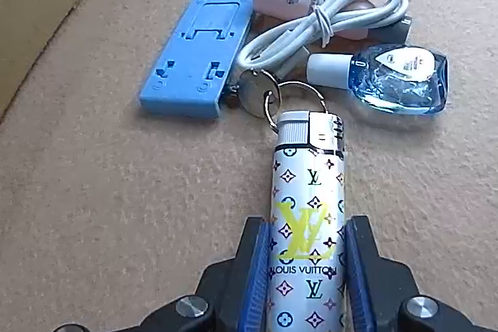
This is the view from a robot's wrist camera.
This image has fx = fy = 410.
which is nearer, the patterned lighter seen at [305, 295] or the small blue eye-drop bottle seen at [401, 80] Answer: patterned lighter
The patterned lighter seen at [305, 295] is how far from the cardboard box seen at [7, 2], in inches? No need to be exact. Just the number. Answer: 7
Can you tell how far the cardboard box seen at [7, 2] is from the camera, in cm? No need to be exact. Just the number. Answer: 15
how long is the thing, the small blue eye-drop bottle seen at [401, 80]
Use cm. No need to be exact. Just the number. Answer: 5
